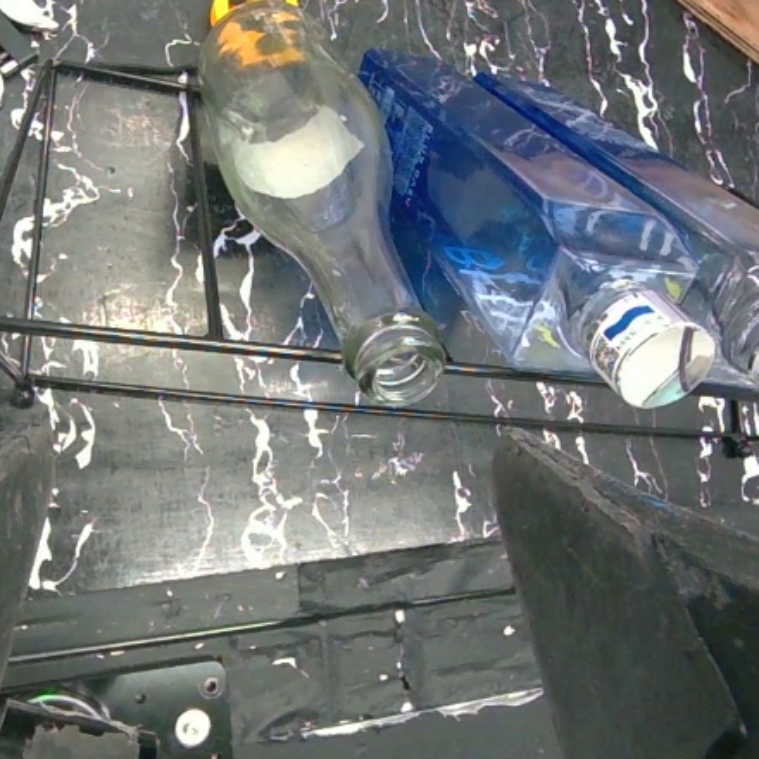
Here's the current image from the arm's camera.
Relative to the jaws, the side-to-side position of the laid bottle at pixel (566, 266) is one hundred one millimetres to the right.
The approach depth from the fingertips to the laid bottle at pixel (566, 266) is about one hundred six millimetres.
